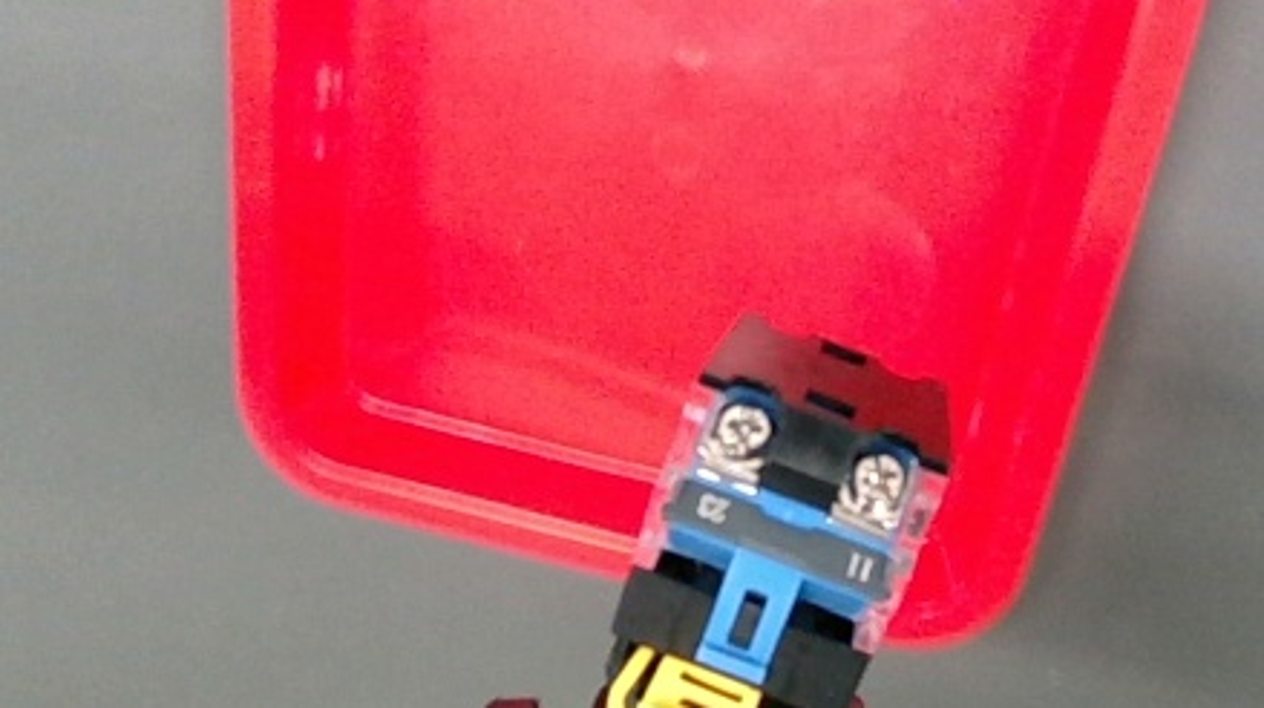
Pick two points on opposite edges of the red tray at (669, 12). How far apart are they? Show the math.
Physical size ≈ 27.0 cm
Edges: (234, 162), (1153, 162)
Size in pixels = 1153 − 234 = 919 px
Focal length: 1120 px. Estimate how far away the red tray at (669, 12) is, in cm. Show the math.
Distance from the camera = focal length × physical size / size in pixels = 1120 × 27.0 / 919 = 32.9 cm
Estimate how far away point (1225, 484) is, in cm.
34.8
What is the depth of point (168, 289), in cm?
39.5
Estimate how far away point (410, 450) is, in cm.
38.7
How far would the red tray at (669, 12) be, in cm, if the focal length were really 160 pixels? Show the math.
Distance from the camera = focal length × physical size / size in pixels = 160 × 27.0 / 919 = 4.7 cm
